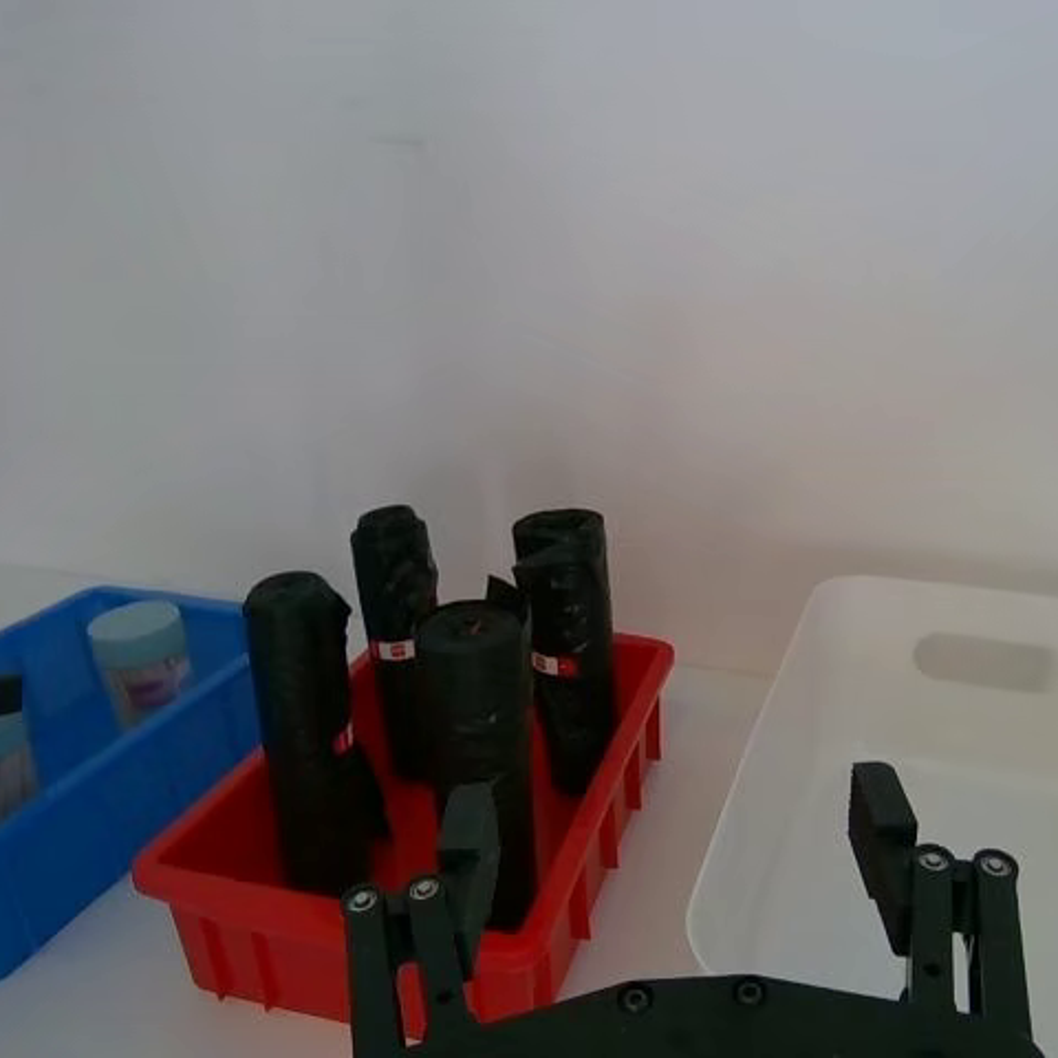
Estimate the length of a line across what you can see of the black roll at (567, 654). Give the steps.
Real size ≈ 16.0 cm
Opposite edges: (556, 510), (579, 793)
Size in the image = √((579 - 556)² + (793 - 510)²) = 284 px
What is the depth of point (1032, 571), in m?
0.539
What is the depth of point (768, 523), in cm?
57.7
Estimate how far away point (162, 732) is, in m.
0.449
